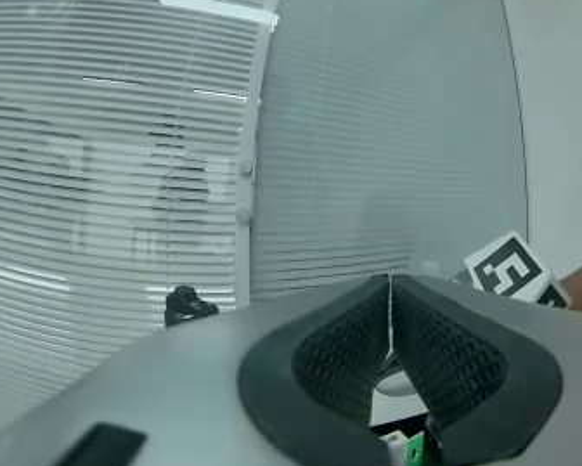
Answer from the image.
Question: What's the camera depth reading for the spot at (206,198)? Give it in inches.
Answer: Approximately 24.0 inches.

Question: Camera distance of the spot at (375,59)? Give it in inches.
Answer: Approximately 24.1 inches.

Question: In this photo, does the spot at (333,146) lie less than 34 inches from the point the shot was taken from? Yes or no?
Answer: Yes.

Question: Camera distance of the spot at (345,245)? Give it in inches.
Answer: Approximately 26.7 inches.

Question: As seen in the photo, which lies farther from the camera: the spot at (283,141) or the spot at (411,246)?
Answer: The spot at (411,246).

Question: From where this photo was taken, how far away is the spot at (297,172)? Give it in inches.
Answer: Approximately 24.9 inches.

Question: How far off is the spot at (297,172) from the spot at (375,59)? Give it in inches.
Answer: Approximately 16.0 inches.

